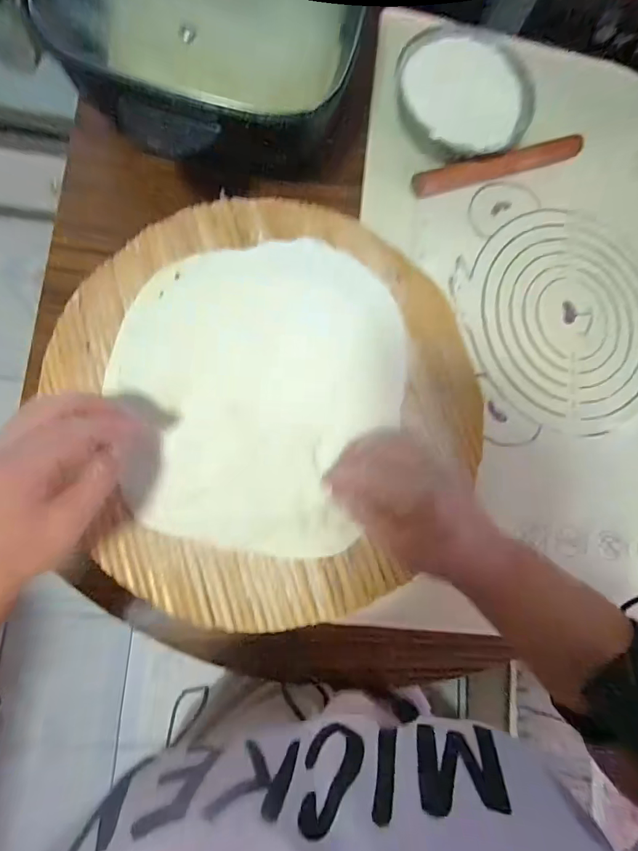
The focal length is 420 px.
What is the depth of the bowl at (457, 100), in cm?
50.9
